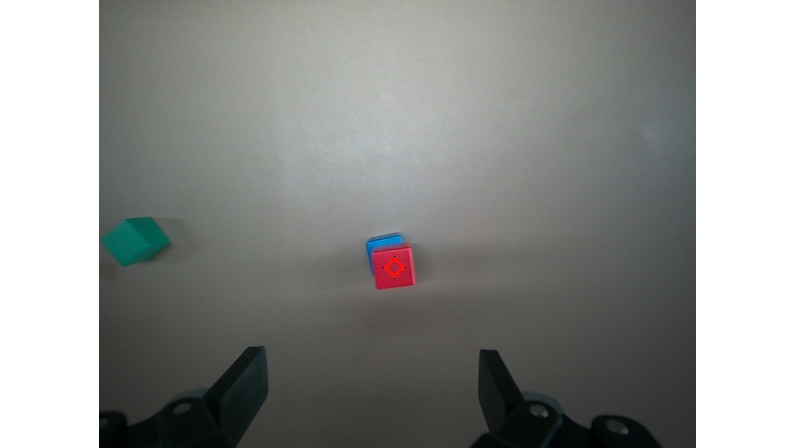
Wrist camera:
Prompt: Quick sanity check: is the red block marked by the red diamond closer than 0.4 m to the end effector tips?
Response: yes

